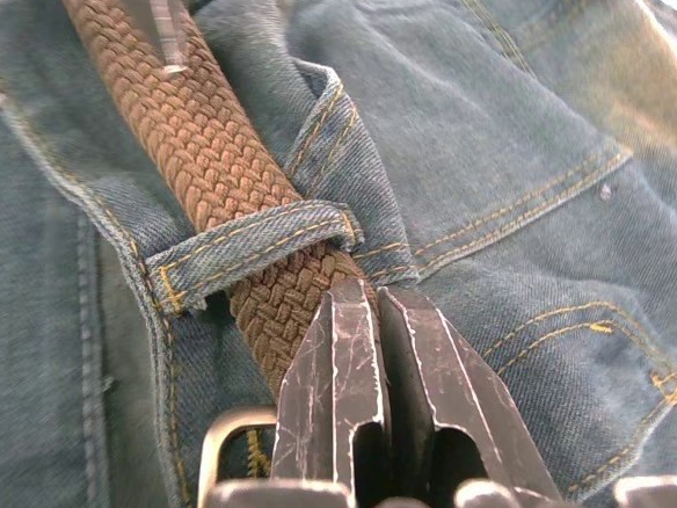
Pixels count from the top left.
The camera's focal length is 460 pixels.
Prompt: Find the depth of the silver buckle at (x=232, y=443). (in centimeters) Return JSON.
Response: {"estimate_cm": 9.9}

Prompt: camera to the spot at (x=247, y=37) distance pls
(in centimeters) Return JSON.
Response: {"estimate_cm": 14.8}

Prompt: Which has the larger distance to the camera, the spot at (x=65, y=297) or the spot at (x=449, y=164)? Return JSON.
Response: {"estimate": "spot at (x=449, y=164)"}

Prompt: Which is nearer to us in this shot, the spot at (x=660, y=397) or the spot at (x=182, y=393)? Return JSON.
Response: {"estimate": "spot at (x=182, y=393)"}

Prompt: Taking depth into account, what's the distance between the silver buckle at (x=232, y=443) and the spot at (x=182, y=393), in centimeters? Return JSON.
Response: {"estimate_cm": 1.8}

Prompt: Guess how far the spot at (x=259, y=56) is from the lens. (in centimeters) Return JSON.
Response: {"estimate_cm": 14.6}

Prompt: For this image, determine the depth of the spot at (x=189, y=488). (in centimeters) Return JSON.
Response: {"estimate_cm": 10.2}

